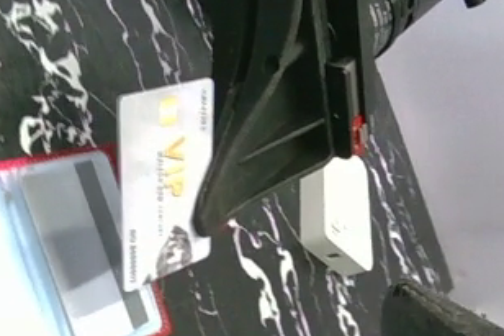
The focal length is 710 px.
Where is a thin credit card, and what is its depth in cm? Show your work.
Pixel: (167, 113)
Edges: (166, 87), (166, 274)
Span in pixels = 274 − 87 = 187 px
Real span ≈ 8.3 cm
Depth = focal length × real span / span in pixels = 710 × 8.3 / 187 = 31.5 cm
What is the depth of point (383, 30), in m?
0.34
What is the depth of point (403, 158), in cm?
75.0
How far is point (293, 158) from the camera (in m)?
0.34
